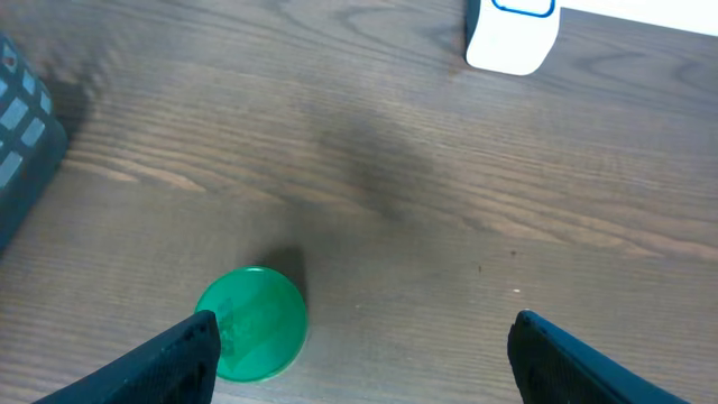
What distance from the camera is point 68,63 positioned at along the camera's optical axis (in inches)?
14.06

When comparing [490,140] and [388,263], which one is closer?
[388,263]

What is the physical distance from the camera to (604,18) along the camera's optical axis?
19.59 inches

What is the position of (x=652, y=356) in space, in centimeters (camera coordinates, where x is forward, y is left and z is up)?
(31.8, -25.6, -13.6)

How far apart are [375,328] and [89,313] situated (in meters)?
0.220

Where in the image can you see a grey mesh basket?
(17, 112)

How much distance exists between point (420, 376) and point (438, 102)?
0.897ft

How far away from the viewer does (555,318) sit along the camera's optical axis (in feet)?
1.051

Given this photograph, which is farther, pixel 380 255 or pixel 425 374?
pixel 380 255

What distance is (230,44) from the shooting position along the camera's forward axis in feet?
1.290

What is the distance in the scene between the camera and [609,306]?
331 mm

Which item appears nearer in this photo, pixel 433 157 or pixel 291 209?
pixel 291 209

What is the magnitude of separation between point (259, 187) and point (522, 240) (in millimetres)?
251

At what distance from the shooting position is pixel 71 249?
28.9 cm

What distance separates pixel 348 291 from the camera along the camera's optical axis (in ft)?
1.003

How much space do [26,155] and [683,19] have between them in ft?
2.517

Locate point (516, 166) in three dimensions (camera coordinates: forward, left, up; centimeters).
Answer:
(38.0, -16.1, 3.7)

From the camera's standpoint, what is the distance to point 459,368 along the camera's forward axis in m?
0.293
